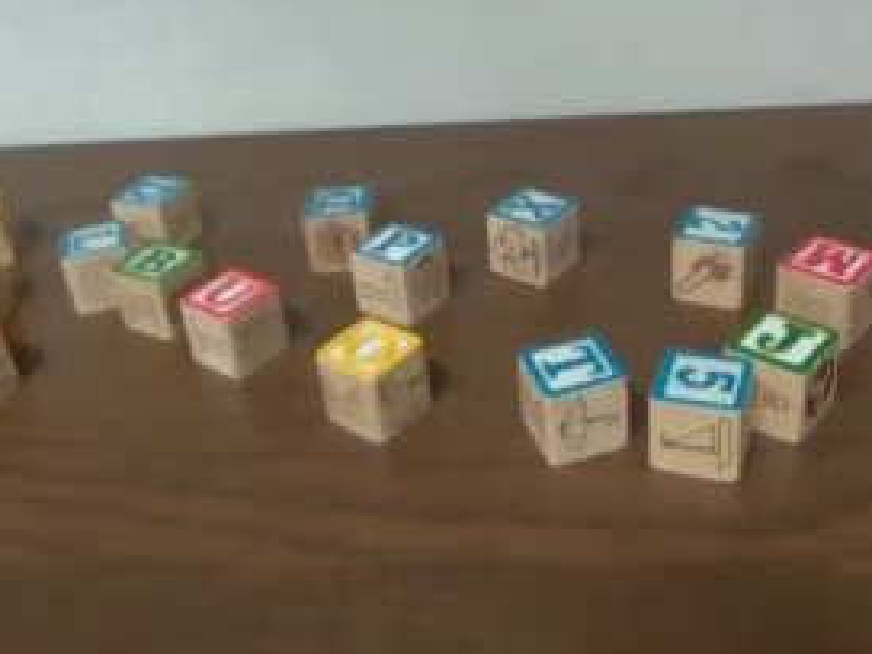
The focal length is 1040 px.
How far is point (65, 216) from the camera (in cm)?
57.2
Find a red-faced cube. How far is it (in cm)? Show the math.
Location: (235, 318)
Endpoints: (222, 275), (249, 370)
Apparent span = sqrt((249 - 222)^2 + (370 - 275)^2) = 99 px
Actual span: about 4.0 cm
Depth = focal length * actual span / apparent span = 1040 * 4.0 / 99 = 42.0 cm
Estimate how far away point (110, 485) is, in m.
0.374
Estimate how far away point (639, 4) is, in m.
0.583
